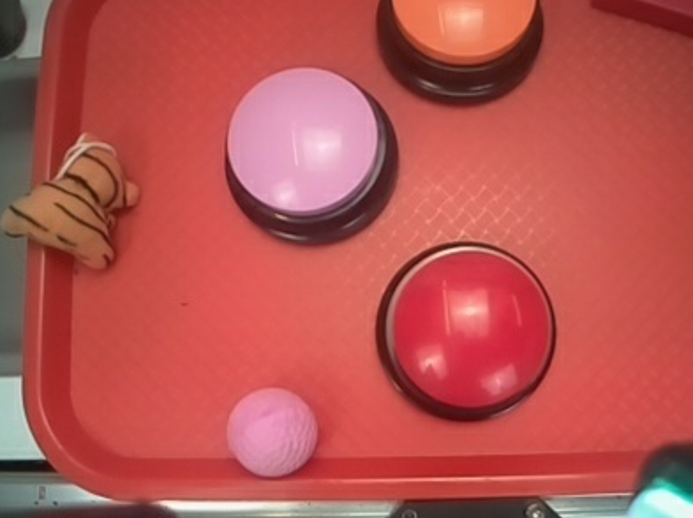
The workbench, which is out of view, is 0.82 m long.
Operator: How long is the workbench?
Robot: 0.82 m
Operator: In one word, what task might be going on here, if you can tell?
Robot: Unclear
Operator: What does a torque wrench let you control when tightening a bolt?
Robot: The amount of torque applied
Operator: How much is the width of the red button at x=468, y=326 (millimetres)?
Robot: 80 millimeters
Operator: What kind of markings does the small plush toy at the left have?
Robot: Dark stripes
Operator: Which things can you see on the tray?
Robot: Three domed buttons, a striped plush toy, a pink ball and part of a red object
